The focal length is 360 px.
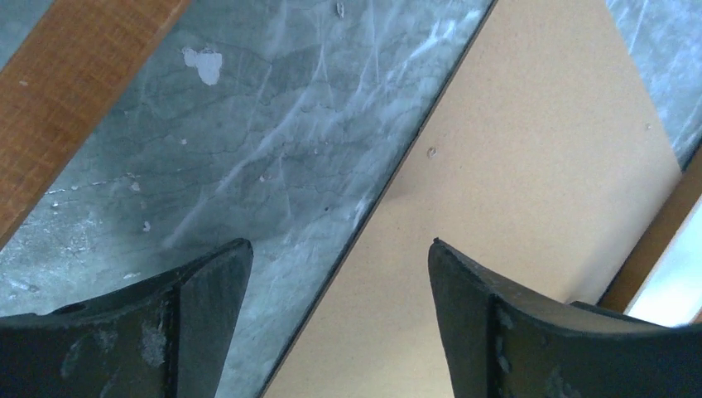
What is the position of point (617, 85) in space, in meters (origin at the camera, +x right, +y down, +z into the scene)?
(0.175, -0.075, 0.231)

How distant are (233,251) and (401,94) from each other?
98 millimetres

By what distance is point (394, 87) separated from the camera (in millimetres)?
156

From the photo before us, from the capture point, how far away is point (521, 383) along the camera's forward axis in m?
0.07

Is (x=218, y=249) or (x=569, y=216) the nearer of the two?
(x=218, y=249)

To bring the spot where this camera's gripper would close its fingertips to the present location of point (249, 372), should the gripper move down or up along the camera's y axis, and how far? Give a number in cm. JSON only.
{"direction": "down", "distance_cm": 6.9}

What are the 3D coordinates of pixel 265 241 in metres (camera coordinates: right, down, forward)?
(-0.037, 0.017, 0.155)

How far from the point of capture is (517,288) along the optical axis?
92 millimetres

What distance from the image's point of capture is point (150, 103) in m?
0.12

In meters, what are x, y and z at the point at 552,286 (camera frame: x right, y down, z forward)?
(0.166, 0.070, 0.290)

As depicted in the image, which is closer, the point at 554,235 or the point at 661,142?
the point at 554,235

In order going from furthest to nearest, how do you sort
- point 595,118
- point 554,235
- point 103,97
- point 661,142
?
point 661,142 > point 554,235 > point 595,118 > point 103,97

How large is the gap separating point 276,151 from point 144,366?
0.09 metres

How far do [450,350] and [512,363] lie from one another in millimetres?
46

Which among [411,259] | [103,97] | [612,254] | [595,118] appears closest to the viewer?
[103,97]

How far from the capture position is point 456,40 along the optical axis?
16.2 centimetres

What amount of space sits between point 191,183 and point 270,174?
0.097 feet

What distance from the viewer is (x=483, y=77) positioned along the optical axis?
0.579 feet

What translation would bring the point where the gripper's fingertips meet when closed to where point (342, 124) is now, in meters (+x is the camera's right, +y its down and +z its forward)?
(0.003, -0.050, 0.002)

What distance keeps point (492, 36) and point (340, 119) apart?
0.09 m

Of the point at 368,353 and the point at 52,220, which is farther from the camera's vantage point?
the point at 368,353

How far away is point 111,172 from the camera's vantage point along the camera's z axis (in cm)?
11.8

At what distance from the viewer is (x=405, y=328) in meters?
0.22

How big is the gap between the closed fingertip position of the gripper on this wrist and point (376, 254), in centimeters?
4.3

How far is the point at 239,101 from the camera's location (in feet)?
0.42

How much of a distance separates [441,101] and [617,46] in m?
0.14

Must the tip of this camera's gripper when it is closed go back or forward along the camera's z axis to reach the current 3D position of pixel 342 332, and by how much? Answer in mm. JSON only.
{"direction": "forward", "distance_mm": 46}
